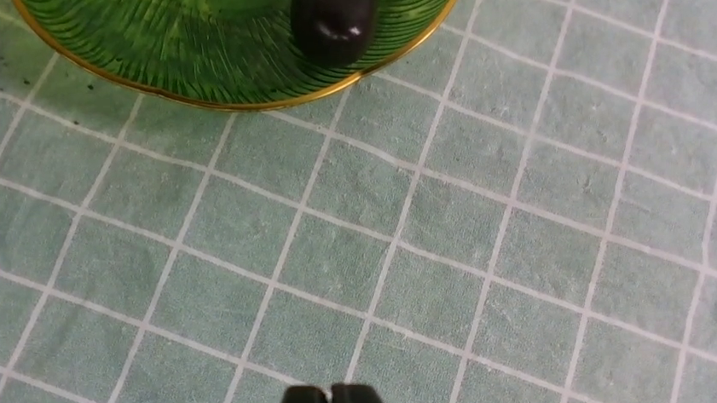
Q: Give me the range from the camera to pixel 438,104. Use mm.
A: 403
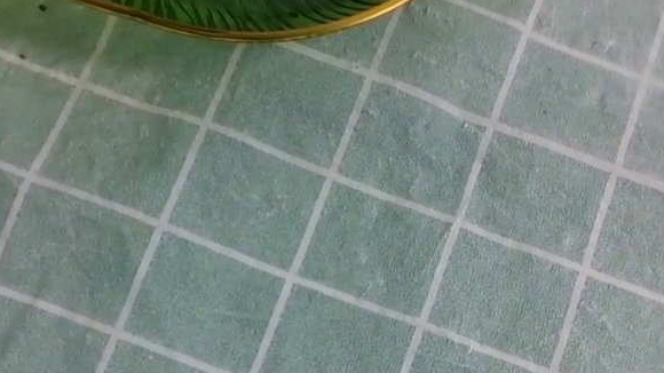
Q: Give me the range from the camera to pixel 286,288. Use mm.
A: 357
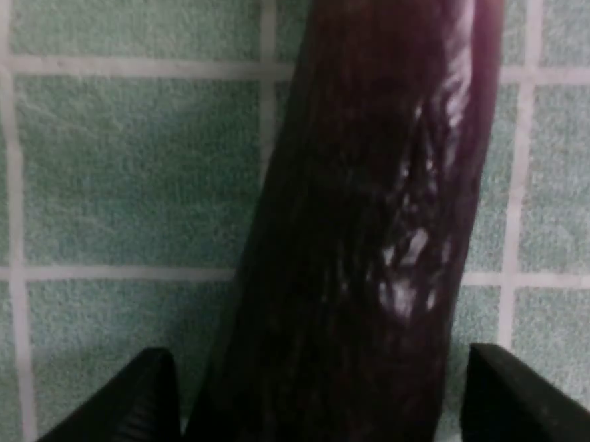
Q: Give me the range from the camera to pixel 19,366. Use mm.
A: 125
